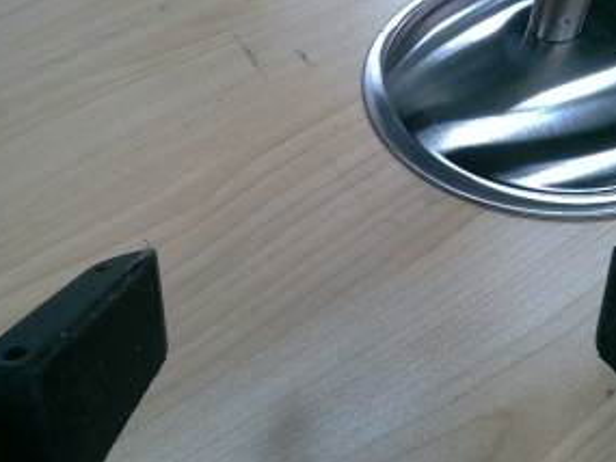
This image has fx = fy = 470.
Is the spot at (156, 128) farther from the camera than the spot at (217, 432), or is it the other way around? The spot at (156, 128).
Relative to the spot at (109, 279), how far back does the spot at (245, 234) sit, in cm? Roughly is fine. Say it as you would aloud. Nine centimetres.
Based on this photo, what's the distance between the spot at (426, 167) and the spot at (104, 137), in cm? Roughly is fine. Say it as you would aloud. Fifteen centimetres.
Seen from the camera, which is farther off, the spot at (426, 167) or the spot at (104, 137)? The spot at (104, 137).
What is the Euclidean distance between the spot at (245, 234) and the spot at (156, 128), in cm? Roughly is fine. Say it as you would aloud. Eight centimetres.
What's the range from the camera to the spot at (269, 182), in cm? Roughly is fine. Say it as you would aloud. Nineteen centimetres.
